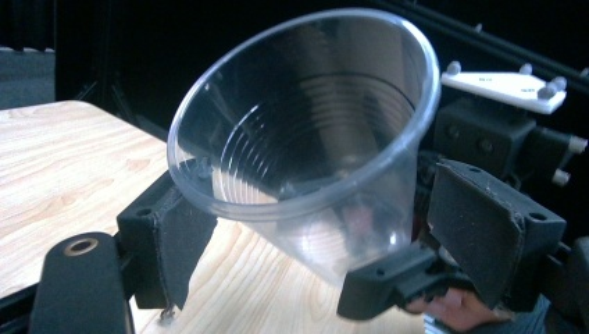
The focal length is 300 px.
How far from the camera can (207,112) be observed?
110 mm

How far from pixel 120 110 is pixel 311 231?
1539mm

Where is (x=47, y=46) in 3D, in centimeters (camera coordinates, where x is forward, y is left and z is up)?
(200.3, 165.1, 80.8)

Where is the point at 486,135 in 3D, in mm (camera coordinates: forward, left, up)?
(157, -101, 17)

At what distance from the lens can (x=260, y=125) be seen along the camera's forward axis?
12.6cm

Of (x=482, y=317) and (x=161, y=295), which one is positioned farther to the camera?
(x=482, y=317)

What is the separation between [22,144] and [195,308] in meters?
0.298

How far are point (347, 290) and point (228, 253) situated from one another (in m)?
0.251

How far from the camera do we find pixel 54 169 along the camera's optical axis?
13.52 inches

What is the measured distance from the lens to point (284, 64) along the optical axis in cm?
11.9

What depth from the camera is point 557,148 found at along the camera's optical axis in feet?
0.491

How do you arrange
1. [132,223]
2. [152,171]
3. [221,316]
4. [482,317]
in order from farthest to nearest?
[152,171] > [221,316] > [482,317] > [132,223]

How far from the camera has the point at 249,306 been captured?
0.285 metres

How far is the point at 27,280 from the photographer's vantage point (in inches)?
9.17

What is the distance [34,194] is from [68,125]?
15.6 centimetres

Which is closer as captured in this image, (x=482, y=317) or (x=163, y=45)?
(x=482, y=317)

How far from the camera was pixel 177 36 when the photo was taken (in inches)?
45.75

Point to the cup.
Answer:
(306, 146)
